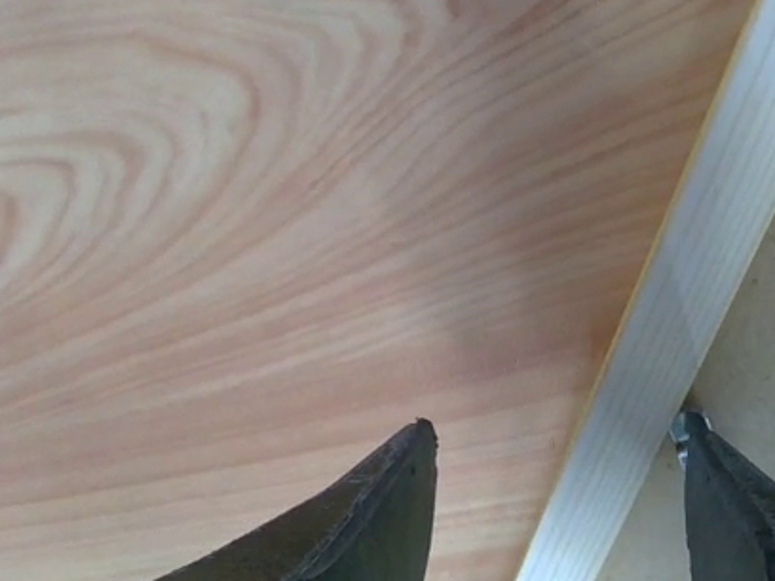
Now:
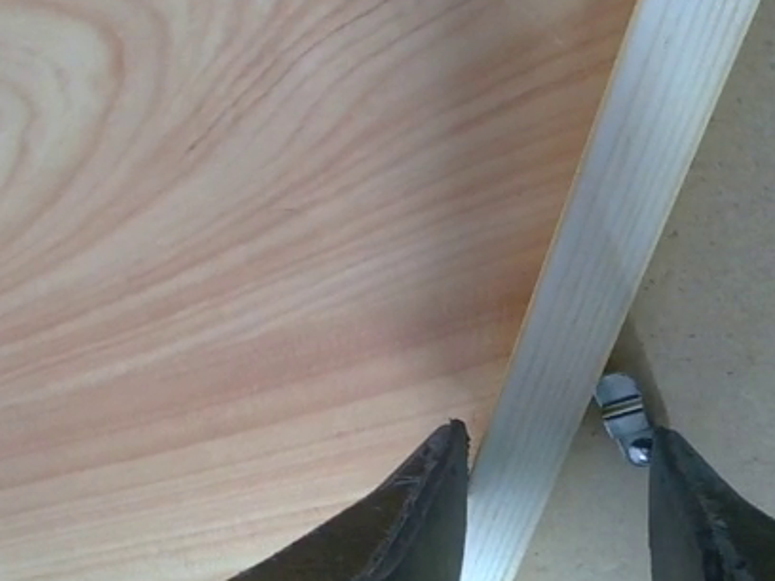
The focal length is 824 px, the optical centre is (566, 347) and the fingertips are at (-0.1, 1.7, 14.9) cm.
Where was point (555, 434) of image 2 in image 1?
[632, 465]
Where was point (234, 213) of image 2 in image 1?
[346, 245]
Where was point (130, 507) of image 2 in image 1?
[230, 511]
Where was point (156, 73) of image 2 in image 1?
[287, 118]
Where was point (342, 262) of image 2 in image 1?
[441, 294]
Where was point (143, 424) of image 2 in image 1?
[249, 434]
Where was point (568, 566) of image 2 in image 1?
out of view
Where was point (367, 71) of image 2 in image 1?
[475, 121]
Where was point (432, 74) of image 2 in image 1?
[533, 126]
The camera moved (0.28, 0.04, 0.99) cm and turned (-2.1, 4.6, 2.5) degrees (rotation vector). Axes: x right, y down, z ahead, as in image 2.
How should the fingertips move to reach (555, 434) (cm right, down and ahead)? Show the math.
In image 1: (632, 465)
Lens distortion: small
With the camera's turn undone = (632, 465) rotated by (2.1, -4.6, -2.5) degrees = (570, 432)
Disparity in x = 570 - 555 = 15 px
Pixels from centre = 570 - 566 = 4 px
Depth = (focal length × move right - pixels from centre × move ahead) / disparity = (824 × 0.28 - 4 × 0.99) / 15 = (230.72 - 3.96) / 15 = 226.76 / 15 = 15.1 cm
Right of the camera = (x - centre x) × depth / focal length = (555 - 566) × 15.1 / 824 = -0.2 cm
Down from the camera = (y - centre y) × depth / focal length = (434 - 347) × 15.1 / 824 = 1.6 cm
Offset = (right, down, depth) - fingertips = (-0.2, 1.6, 15.1) - (-0.1, 1.7, 14.9) = (-0.1, -0.1, 0.2) cm
Would closing now pinch that exact spot? yes
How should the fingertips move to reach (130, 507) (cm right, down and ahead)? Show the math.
In image 1: (230, 511)
Lens distortion: small, but there's too little parallax to triangulate reliably
Depth by eye ≈ 19.1 cm
Right of the camera = (x - centre x) × depth / focal length = (130 - 566) × 19.1 / 824 = -10.1 cm
Down from the camera = (y - centre y) × depth / focal length = (507 - 347) × 19.1 / 824 = 3.7 cm
Offset = (right, down, depth) - fingertips = (-10.1, 3.7, 19.1) - (-0.1, 1.7, 14.9) = (-10.0, 2.0, 4.2) cm
Would closing now pinch that exact spot? no
